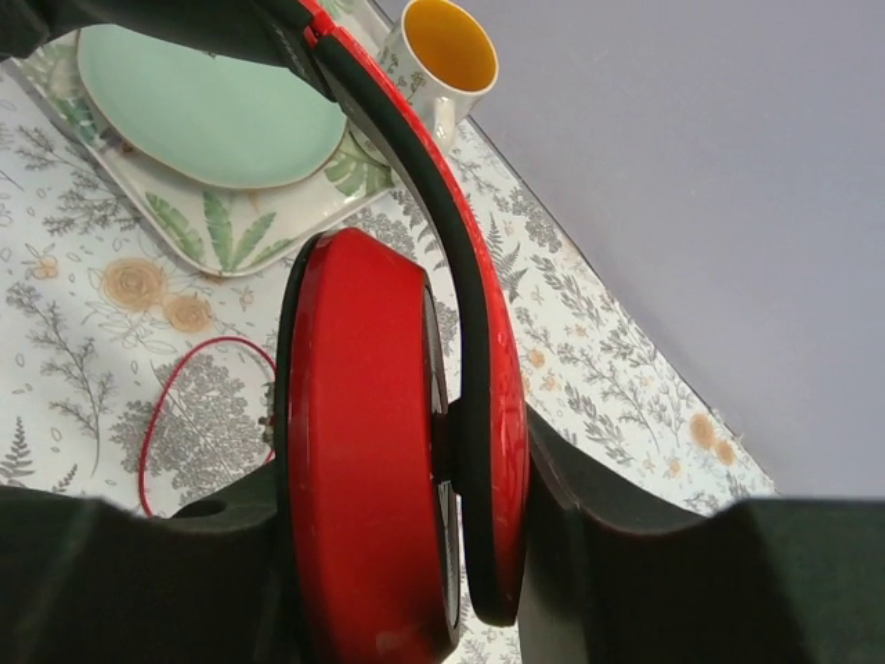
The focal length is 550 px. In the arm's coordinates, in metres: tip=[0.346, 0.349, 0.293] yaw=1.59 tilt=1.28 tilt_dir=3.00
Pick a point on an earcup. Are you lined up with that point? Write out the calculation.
Earcup: pixel (367, 501)
Where the gripper would land if it went straight down: (262, 491)
Error right in the picture ≈ -0.041 m, ignoring height (the point only appears right of the landing spot because of the viewpoint)
Error up in the picture ≈ -0.030 m
Picture right, in the arm's axes = (cos(yaw), sin(yaw)) = (cos(1.59), sin(1.59)) = (-0.019, 1.000)
Picture up, in the arm's axes = (-sin(yaw), cos(yaw)) = (-1.000, -0.019)
Move = error right × picture right + error up × picture up = -0.041 × (-0.019, 1.000) + (-0.030) × (-1.000, -0.019) = (0.031, -0.040) m
New position = tip + move = (0.346, 0.349) + (0.031, -0.040) = (0.377, 0.309) m
Distance to move = √(0.031² + (-0.040)²) = 0.051 m
Lined up (within 0.02 m)? 0.051 ≥ 0.02, so no
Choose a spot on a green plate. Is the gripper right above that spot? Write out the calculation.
Green plate: pixel (231, 123)
Where the gripper would land if it went straight down: (262, 491)
Error right in the picture ≈ -0.063 m
Error up in the picture ≈ 0.276 m
Picture right, in the arm's axes = (cos(yaw), sin(yaw)) = (cos(1.59), sin(1.59)) = (-0.019, 1.000)
Picture up, in the arm's axes = (-sin(yaw), cos(yaw)) = (-1.000, -0.019)
Move = error right × picture right + error up × picture up = -0.063 × (-0.019, 1.000) + 0.276 × (-1.000, -0.019) = (-0.275, -0.068) m
New position = tip + move = (0.346, 0.349) + (-0.275, -0.068) = (0.071, 0.281) m
Distance to move = √((-0.275)² + (-0.068)²) = 0.283 m
Lined up (within 0.02 m)? 0.283 ≥ 0.02, so no
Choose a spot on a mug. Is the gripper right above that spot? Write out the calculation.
Mug: pixel (437, 56)
Where the gripper would land if it went straight down: (262, 491)
Error right in the picture ≈ 0.084 m
Error up in the picture ≈ 0.351 m
Picture right, in the arm's axes = (cos(yaw), sin(yaw)) = (cos(1.59), sin(1.59)) = (-0.019, 1.000)
Picture up, in the arm's axes = (-sin(yaw), cos(yaw)) = (-1.000, -0.019)
Move = error right × picture right + error up × picture up = 0.084 × (-0.019, 1.000) + 0.351 × (-1.000, -0.019) = (-0.353, 0.077) m
New position = tip + move = (0.346, 0.349) + (-0.353, 0.077) = (-0.007, 0.426) m
Distance to move = √((-0.353)² + 0.077²) = 0.361 m
Lined up (within 0.02 m)? 0.361 ≥ 0.02, so no
